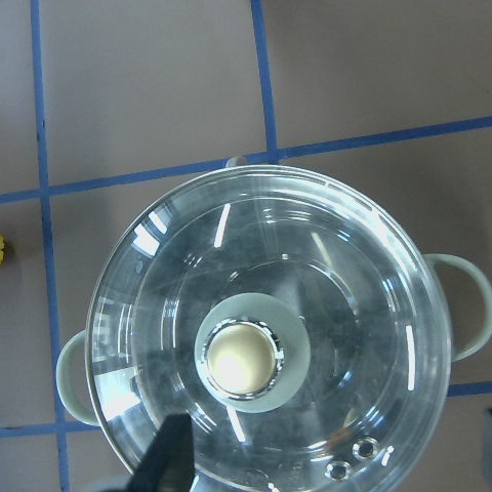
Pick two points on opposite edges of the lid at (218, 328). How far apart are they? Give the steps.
Actual size ≈ 25.1 cm
Opposite edges: (87, 328), (449, 328)
Apparent size = 449 - 87 = 362 px
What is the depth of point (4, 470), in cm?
47.7
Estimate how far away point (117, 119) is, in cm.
49.4
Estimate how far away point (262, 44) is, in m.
0.48
